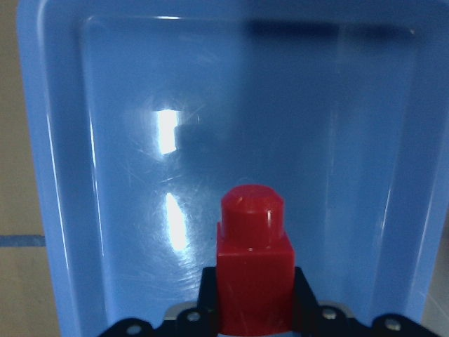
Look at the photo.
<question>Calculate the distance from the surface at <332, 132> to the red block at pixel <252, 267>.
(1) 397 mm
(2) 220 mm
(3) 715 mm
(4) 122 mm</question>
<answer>4</answer>
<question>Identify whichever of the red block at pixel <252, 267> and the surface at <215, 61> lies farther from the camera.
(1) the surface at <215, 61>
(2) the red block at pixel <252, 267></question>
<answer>1</answer>
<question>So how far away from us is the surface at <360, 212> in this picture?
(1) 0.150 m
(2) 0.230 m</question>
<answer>2</answer>
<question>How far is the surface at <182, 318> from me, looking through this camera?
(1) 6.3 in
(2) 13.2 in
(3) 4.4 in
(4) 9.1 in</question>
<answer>3</answer>
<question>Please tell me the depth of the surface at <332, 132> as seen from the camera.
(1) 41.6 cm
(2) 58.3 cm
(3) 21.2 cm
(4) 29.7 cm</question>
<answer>3</answer>
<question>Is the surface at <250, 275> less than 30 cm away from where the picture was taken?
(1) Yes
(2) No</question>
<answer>1</answer>
